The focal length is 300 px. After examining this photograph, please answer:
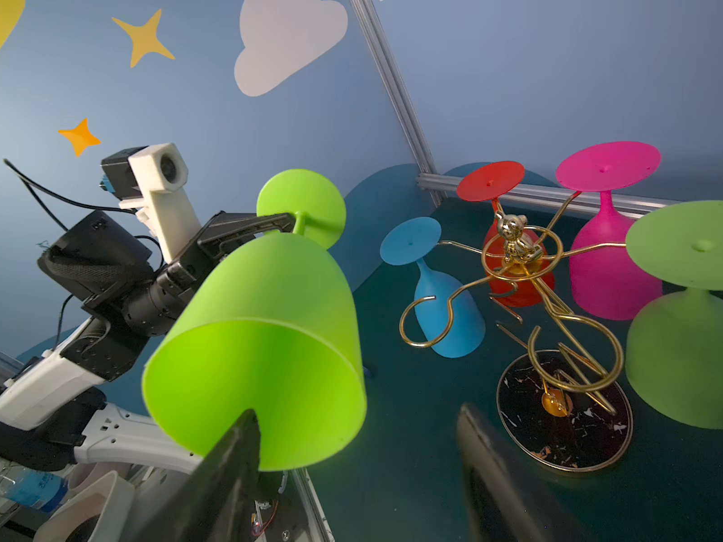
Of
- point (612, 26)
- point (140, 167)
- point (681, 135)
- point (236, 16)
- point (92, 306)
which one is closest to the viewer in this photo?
point (140, 167)

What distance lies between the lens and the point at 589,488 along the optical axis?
1.284ft

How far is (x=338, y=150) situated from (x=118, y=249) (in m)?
0.61

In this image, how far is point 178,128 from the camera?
0.60 metres

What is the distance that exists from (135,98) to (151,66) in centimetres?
6.5

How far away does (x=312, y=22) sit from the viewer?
2.166ft

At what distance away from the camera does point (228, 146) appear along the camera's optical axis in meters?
0.66

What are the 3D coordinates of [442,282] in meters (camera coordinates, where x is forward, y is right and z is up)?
(0.392, 0.102, -0.012)

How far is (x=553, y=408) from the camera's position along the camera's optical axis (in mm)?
444

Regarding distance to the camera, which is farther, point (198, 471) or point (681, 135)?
point (681, 135)

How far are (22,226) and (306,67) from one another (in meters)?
0.63

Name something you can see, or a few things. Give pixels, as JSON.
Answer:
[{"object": "bowl", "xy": [262, 338]}, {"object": "gold wire rack", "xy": [521, 263]}]

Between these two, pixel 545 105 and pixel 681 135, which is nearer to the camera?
pixel 681 135

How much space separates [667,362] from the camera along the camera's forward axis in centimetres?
25.6

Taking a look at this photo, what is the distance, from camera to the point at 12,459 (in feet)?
1.27

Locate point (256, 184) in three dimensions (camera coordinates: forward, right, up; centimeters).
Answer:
(71.1, -25.3, 19.7)

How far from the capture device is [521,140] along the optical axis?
2.105 ft

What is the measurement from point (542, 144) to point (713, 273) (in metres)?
0.51
